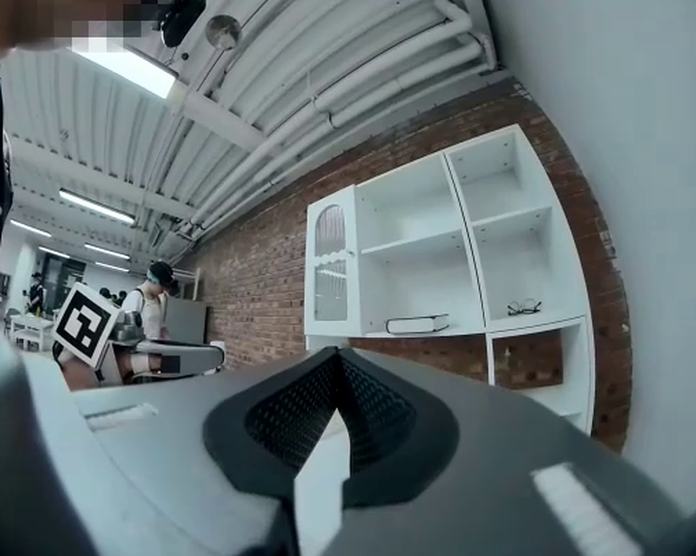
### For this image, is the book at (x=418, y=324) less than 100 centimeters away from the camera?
Yep

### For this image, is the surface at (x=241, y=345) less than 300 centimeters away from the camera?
Yep

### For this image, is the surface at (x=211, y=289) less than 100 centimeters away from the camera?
Nope

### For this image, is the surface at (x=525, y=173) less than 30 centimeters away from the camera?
Nope

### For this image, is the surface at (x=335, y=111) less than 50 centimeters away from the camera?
Nope

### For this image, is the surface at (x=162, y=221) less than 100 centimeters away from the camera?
Nope

